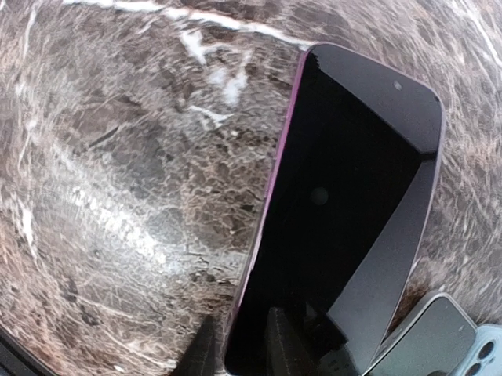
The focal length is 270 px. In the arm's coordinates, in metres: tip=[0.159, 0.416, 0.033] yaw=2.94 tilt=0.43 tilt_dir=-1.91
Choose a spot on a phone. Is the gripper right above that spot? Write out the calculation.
Phone: at (354, 174)
Where the gripper would land: (244, 319)
Offset right in the image ≈ 0.043 m
Offset up in the image ≈ 0.058 m
Image right, in the arm's axes = (cos(yaw), sin(yaw)) = (cos(2.94), sin(2.94)) = (-0.980, 0.200)
Image up, in the arm's axes = (-sin(yaw), cos(yaw)) = (-0.200, -0.980)
Move = offset right * image right + offset up * image up = 0.043 * (-0.980, 0.200) + 0.058 * (-0.200, -0.980) = (-0.054, -0.048) m
New position = tip + move = (0.159, 0.416) + (-0.054, -0.048) = (0.105, 0.368) m
Distance to move = sqrt((-0.054)^2 + (-0.048)^2) = 0.072 m
Lined up (within 0.02 m)? 0.072 >= 0.02, so no
